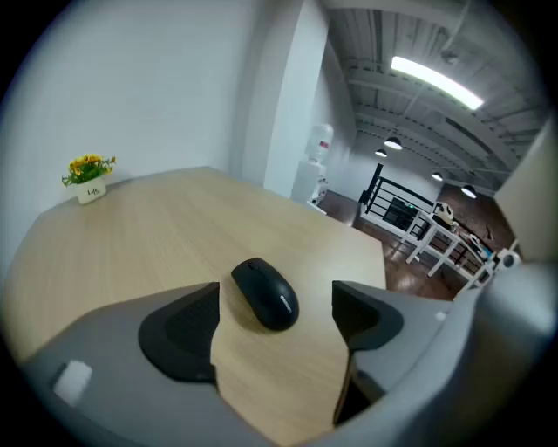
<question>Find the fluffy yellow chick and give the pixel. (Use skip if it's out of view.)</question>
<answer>skip</answer>
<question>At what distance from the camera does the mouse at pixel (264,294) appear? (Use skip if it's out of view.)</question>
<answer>15.3 centimeters.</answer>
